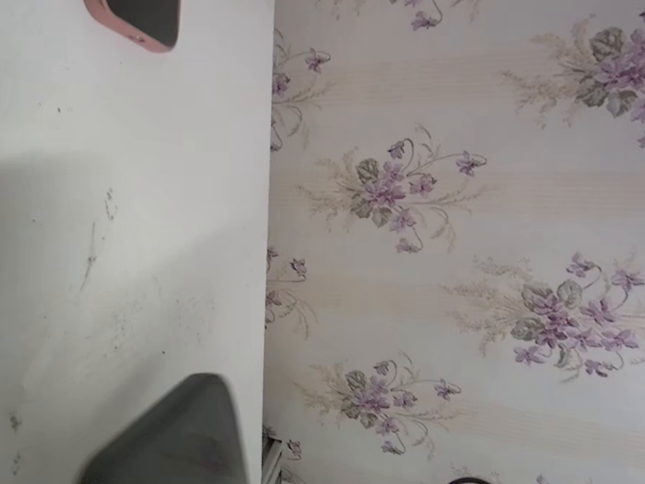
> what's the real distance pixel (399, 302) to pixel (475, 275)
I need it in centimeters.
About 7.9 cm apart.
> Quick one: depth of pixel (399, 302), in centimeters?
Maybe 59.8 cm.
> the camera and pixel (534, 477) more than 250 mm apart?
Yes.
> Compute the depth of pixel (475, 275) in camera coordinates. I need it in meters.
0.580 m from the camera.
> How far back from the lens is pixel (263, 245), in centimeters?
Estimated at 48.9 cm.
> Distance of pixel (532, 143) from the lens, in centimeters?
It's about 54.7 cm away.
